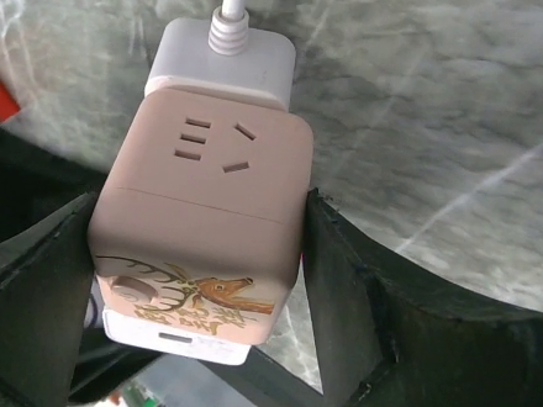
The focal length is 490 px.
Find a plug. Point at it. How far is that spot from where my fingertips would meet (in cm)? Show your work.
Where the fingertips would meet: at (199, 203), depth ≈ 14.9 cm
Plug: at (198, 222), depth ≈ 12.5 cm
Ahead = object depth − fingertip depth = 12.5 − 14.9 = -2.4 cm
Right of the fingertips ≈ 0.1 cm
Down from the fingertips ≈ 0.2 cm
Straight-line distance = √(ahead² + right² + down²) = √((-2.4)² + 0.1² + 0.2²) = 2.4 cm
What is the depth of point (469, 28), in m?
0.132
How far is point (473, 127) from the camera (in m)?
0.148
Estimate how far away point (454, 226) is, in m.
0.177
